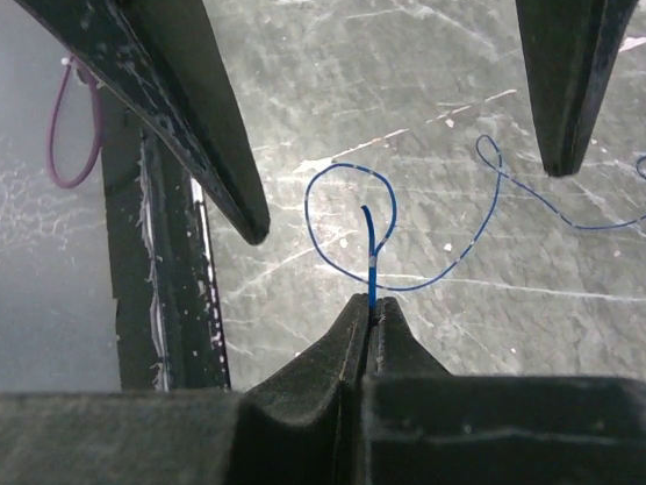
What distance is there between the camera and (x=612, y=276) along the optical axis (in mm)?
354

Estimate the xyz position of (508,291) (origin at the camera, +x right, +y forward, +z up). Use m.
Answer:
(0.148, 0.385, -0.039)

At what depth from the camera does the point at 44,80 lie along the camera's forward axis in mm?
670

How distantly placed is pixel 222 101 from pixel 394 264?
0.33 m

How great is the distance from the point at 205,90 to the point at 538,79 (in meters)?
0.08

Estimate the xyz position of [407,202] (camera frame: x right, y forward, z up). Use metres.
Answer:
(0.075, 0.438, 0.035)

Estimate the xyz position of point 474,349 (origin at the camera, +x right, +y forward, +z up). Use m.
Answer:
(0.120, 0.387, -0.085)

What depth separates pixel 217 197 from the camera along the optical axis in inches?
4.61

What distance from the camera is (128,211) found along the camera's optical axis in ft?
1.85

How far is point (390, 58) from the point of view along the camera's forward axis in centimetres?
47.7

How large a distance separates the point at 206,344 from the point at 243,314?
47mm

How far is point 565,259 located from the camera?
14.62 inches

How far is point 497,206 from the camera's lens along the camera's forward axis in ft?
1.32

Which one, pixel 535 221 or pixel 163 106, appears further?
pixel 535 221

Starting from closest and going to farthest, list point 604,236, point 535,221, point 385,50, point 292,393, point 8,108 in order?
point 292,393 → point 604,236 → point 535,221 → point 385,50 → point 8,108

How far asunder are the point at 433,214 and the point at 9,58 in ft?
2.00

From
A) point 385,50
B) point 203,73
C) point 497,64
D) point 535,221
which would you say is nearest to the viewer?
point 203,73

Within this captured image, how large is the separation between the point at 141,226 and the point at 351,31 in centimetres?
29.2

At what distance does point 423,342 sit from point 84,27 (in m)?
0.36

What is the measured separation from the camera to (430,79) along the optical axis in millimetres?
454

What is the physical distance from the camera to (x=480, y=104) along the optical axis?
1.406 feet

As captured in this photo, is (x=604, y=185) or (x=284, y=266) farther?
(x=284, y=266)

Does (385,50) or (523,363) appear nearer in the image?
(523,363)
